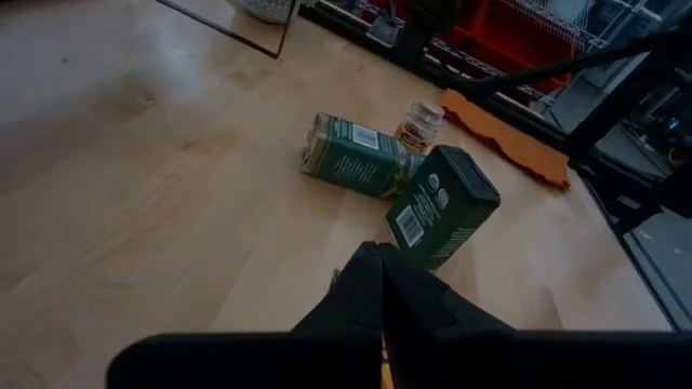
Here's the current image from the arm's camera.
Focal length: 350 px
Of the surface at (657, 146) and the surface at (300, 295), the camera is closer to the surface at (300, 295).
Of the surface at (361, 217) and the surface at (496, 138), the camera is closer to the surface at (361, 217).
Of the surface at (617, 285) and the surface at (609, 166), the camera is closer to the surface at (617, 285).
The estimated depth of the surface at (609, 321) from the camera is 32.8 centimeters.
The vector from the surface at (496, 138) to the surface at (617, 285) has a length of 25.1 centimeters.
